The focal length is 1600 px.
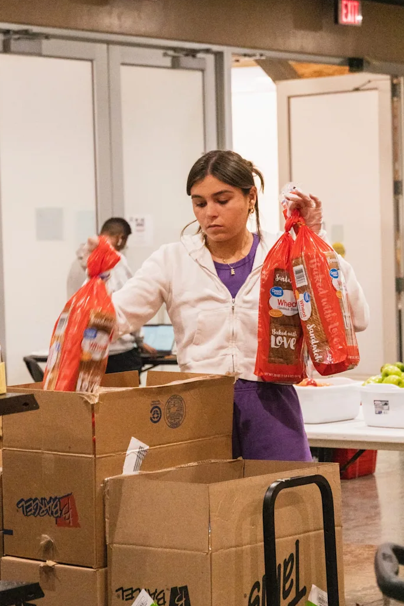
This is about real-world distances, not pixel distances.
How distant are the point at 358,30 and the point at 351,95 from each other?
96 centimetres

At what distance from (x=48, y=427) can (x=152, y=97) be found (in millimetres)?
7286

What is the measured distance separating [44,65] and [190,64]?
4.56 ft

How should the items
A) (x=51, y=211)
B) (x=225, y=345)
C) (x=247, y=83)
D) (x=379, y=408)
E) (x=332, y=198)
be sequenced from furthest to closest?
1. (x=247, y=83)
2. (x=332, y=198)
3. (x=51, y=211)
4. (x=379, y=408)
5. (x=225, y=345)

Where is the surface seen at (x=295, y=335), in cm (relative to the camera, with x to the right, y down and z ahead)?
(24, 8, 411)

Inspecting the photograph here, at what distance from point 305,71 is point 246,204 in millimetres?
9379

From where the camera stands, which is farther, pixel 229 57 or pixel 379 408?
pixel 229 57

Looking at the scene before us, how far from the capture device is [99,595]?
3649mm

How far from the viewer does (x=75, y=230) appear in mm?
10302

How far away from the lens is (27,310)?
9.89 metres

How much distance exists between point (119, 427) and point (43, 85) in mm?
6616

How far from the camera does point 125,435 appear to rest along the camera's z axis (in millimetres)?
3677

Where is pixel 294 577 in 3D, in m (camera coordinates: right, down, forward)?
(0.21, 0.64, 3.71)

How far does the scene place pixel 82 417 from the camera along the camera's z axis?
360 cm

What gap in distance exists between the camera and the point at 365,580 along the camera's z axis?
19.3 feet

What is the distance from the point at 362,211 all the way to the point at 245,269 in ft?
29.5

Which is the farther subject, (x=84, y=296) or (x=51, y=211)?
(x=51, y=211)

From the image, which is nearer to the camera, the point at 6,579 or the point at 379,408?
the point at 6,579

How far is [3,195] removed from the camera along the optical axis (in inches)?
383

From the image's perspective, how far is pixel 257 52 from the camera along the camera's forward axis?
11.3 metres

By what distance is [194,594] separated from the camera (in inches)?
135

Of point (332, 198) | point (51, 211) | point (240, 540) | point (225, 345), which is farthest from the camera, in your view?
point (332, 198)

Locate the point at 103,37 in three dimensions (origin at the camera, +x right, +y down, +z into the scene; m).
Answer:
(-0.63, -1.69, 10.20)
